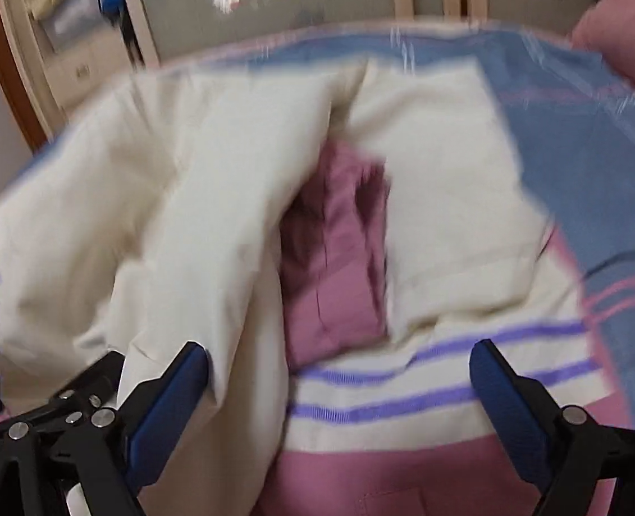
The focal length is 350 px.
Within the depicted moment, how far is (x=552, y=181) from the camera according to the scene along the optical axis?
0.250 meters

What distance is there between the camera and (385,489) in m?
0.118

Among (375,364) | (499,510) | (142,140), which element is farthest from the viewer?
(142,140)

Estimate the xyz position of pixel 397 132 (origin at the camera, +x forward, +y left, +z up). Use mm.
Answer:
(222, -54, 86)

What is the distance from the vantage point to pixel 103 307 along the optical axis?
17.9 centimetres

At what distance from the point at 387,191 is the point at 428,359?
99 mm

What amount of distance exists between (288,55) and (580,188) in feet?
1.898

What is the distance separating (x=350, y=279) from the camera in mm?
150

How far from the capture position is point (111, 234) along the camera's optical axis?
7.12 inches

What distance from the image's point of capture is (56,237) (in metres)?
0.157

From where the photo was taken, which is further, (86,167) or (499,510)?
(86,167)

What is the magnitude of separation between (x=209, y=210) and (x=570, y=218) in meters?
0.255

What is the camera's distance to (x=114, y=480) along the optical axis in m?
0.049

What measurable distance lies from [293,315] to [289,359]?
0.021 m

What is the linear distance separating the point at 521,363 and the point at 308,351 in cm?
9.7

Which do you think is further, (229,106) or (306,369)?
(229,106)

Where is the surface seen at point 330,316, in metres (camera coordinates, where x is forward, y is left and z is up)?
(0.147, -0.006, -0.025)

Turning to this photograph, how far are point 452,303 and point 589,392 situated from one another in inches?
3.42

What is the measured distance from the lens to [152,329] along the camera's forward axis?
13.4 centimetres

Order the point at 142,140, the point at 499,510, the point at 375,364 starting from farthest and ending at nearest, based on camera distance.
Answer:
the point at 142,140, the point at 375,364, the point at 499,510

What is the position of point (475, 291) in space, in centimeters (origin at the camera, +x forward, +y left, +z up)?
(14.3, -7.0, -1.5)

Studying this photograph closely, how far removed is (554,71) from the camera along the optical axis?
428 mm

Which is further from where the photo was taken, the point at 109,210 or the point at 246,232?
the point at 109,210
